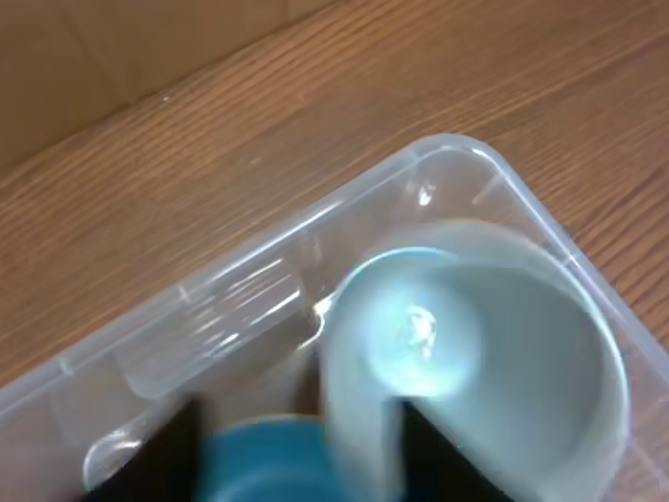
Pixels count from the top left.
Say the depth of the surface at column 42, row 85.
About 27.9 cm.
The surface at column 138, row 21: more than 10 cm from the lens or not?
yes
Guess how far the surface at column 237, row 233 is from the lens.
About 31.9 cm.
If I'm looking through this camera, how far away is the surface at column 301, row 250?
It's about 19.6 cm away.
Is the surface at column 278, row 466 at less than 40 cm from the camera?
yes
